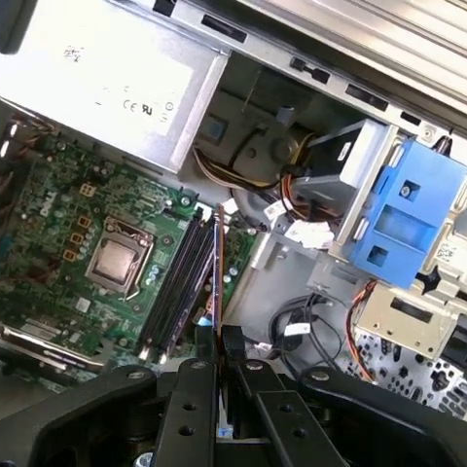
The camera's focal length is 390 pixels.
Suppose a bug flipped the camera feed horizontally. Would the blue caddy then show up to the left or right of the CPU?
Left.
Suppose both were swapped for identical balls at the same spots. Which ball would appear tinier, the blue caddy or the CPU?
The CPU.
If you removed whichever of the CPU or the blue caddy is further left in the image, which would remain?
The blue caddy.
Which of the blue caddy or the CPU could the wrist camera touch with a shorter straight move?
The blue caddy.
